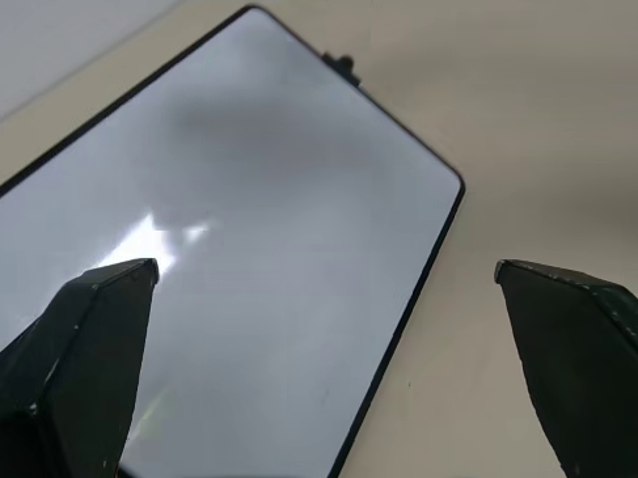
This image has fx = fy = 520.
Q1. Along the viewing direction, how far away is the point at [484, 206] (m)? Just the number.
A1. 0.352

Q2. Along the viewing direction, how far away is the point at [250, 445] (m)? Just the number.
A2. 0.217

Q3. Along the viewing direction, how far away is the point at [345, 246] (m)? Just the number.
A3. 0.290

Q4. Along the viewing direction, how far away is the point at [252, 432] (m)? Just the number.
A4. 0.220

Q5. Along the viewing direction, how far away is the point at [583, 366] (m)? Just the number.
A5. 0.079

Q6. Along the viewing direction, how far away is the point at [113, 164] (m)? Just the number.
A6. 0.243

